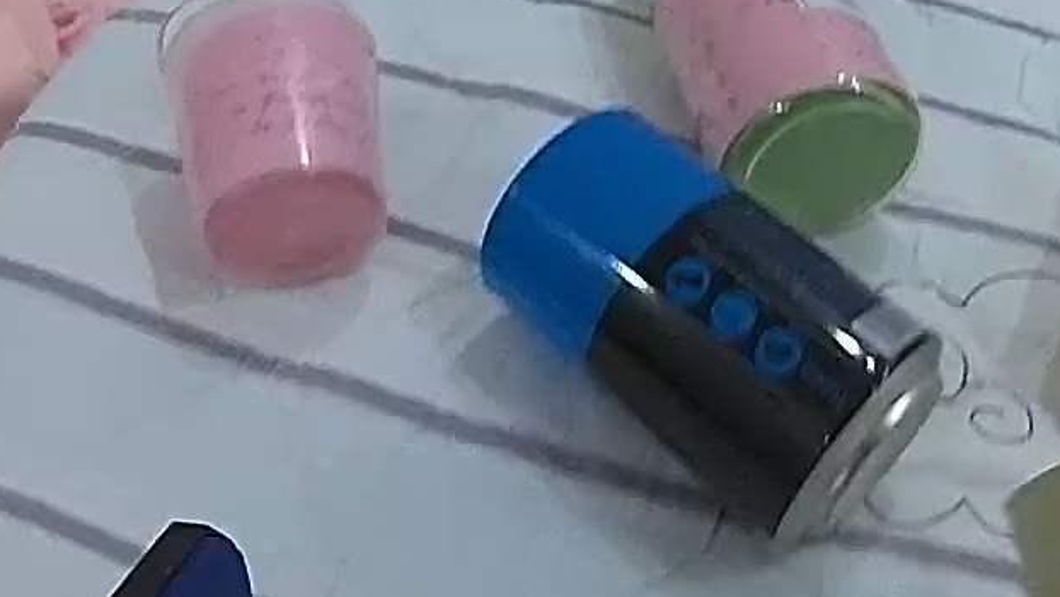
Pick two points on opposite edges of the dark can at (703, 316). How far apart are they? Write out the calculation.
Physical size ≈ 6.0 cm
Edge pixels: (622, 408), (788, 222)
Apparent size = sqrt((788 - 622)^2 + (408 - 222)^2) = 249 px
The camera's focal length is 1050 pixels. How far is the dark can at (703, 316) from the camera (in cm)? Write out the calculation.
Depth = focal length * physical size / apparent size = 1050 * 6.0 / 249 = 25.3 cm
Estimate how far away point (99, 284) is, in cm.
28.5
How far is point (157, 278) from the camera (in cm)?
28.9
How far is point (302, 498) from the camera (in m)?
0.251
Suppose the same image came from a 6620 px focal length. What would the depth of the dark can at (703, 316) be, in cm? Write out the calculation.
Depth = focal length * physical size / apparent size = 6620 * 6.0 / 249 = 159.5 cm
